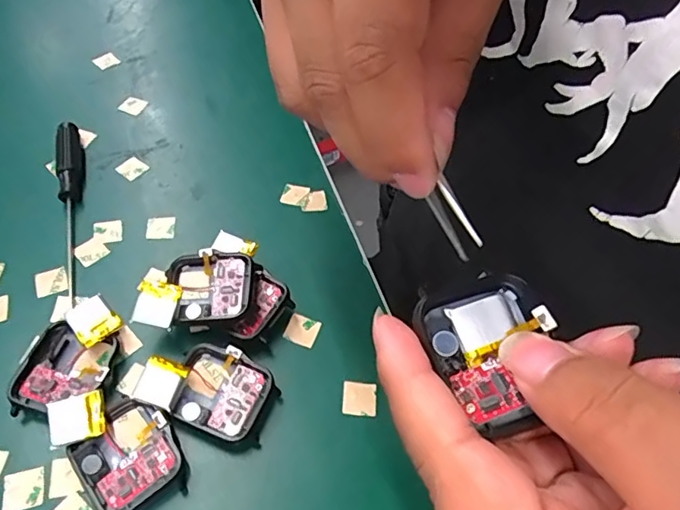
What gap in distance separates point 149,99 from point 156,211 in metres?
0.102

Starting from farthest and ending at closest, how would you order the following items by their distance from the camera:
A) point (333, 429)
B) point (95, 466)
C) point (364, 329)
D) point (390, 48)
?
point (364, 329) → point (333, 429) → point (95, 466) → point (390, 48)

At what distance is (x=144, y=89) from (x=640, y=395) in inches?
13.78

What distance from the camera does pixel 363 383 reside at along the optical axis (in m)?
0.247

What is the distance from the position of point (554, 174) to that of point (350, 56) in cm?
12.0

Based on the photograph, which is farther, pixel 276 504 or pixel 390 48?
pixel 276 504

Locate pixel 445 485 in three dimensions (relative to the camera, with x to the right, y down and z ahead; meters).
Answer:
(0.024, 0.053, 0.120)

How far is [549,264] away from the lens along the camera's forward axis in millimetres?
221

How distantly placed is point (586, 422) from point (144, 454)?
16.8cm

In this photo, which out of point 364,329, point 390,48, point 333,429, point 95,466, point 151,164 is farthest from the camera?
point 151,164

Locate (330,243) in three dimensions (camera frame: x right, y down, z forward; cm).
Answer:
(-0.6, -0.7, 29.7)

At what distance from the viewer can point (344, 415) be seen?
0.779 feet

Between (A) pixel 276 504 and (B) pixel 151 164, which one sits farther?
(B) pixel 151 164

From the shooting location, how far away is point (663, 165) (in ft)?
0.592

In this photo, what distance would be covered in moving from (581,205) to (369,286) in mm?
111

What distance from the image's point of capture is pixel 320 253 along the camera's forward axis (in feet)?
0.959

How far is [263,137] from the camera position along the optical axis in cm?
34.3

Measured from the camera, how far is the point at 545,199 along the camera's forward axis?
224 mm

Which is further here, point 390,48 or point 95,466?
point 95,466

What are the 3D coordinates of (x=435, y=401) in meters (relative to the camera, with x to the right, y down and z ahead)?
(0.024, 0.037, 0.134)

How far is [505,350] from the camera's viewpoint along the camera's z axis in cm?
15.0

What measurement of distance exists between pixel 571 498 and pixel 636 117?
0.128m

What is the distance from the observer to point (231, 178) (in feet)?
1.041
